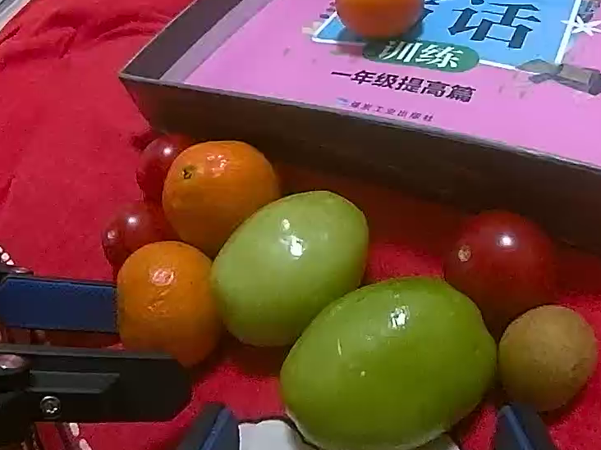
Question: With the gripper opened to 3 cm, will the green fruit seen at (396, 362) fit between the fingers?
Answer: no

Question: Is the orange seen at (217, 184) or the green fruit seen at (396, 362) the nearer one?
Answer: green fruit

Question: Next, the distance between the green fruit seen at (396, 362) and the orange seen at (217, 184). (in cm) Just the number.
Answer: 8.1

